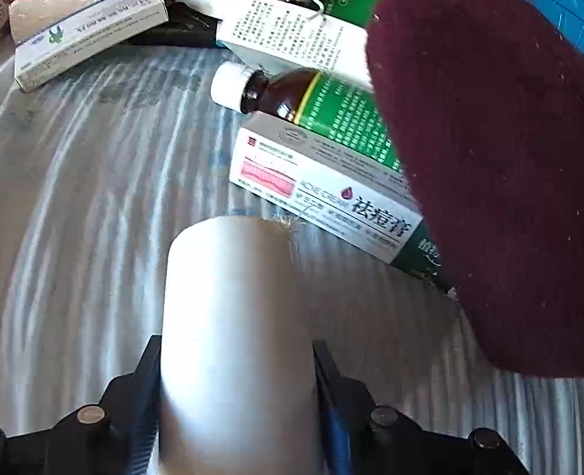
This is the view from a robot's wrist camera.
Prompt: Give me the depth of the spot at 347,277. Answer in m. Round it. Leave out the unit.
Response: 0.16

Prompt: From this vantage point, how far off is the spot at 287,286? Answer in m. Round it. Leave out the unit.
Response: 0.11

Prompt: What's the difference between how far the spot at 334,28 is and how far the spot at 314,403 is from the camera? Answer in m. Round it. Leave out the unit.
Response: 0.08

Prompt: Between the spot at 16,135 and the spot at 107,90, how much farther out is the latter? Answer in m. Round it. Leave out the unit.
Response: 0.03

Prompt: Tell me how far into the scene the spot at 368,132 sits, measured from the camera. Answer in m. Round it. Leave out the unit.
Response: 0.16

Prompt: The spot at 16,135 to the spot at 334,28, how far? Answer in m. Round it. Leave out the unit.
Response: 0.19

